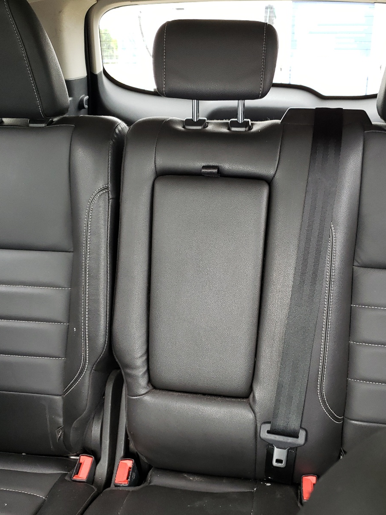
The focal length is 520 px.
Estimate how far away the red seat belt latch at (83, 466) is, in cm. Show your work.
Endpoints: (86, 454), (81, 481)
Real size ~ 4.7 cm
Apparent size = sqrt((86 - 81)**2 + (481 - 454)**2) = 27 px
Distance = focal length * real size / apparent size = 520 * 4.7 / 27 = 90.5 cm
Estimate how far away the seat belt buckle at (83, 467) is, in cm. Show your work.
Endpoints: (87, 454), (81, 481)
Real size ~ 4.8 cm
Apparent size = sqrt((87 - 81)**2 + (481 - 454)**2) = 28 px
Distance = focal length * real size / apparent size = 520 * 4.8 / 28 = 89.1 cm
